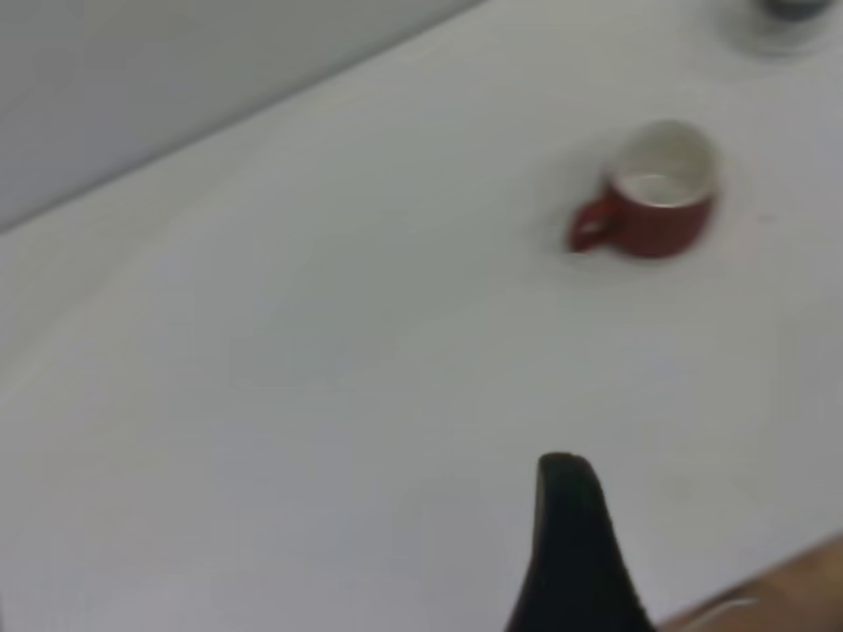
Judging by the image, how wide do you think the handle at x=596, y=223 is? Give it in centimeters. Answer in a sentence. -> To grasp the handle at x=596, y=223, the gripper must open about 4.7 centimeters.
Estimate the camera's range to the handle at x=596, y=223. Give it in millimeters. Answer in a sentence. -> From the viewpoint of this photo, the handle at x=596, y=223 is 663 millimeters away.
